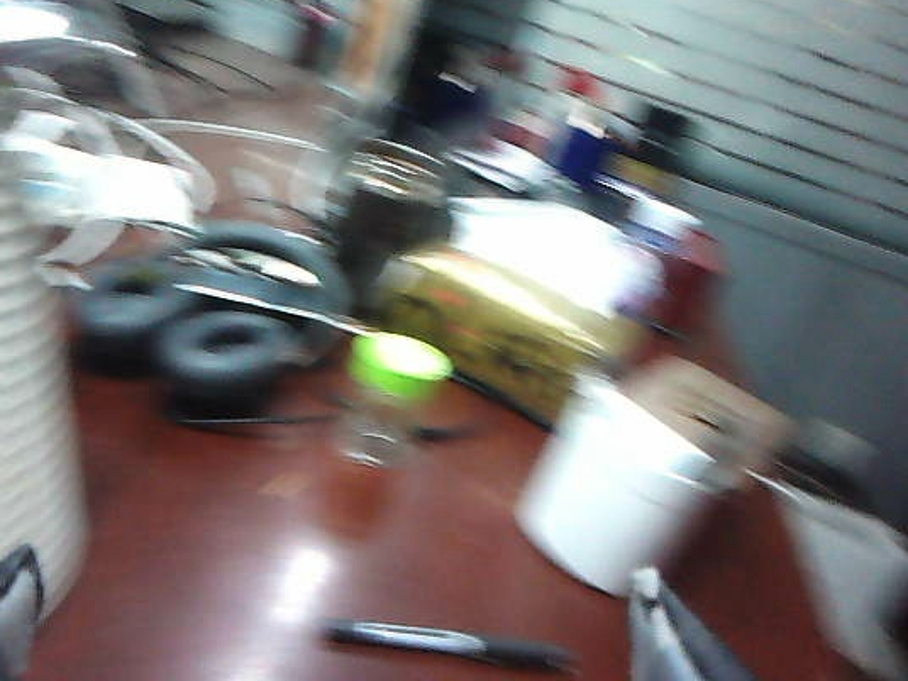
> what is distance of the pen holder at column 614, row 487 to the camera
46.0 cm
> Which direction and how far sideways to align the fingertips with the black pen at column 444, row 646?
right 2.7 cm
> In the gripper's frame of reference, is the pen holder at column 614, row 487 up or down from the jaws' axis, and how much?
down 25.3 cm
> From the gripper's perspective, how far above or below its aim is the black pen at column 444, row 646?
down 28.5 cm
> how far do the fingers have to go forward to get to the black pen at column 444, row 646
19.5 cm
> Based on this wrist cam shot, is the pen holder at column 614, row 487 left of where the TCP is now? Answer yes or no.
no
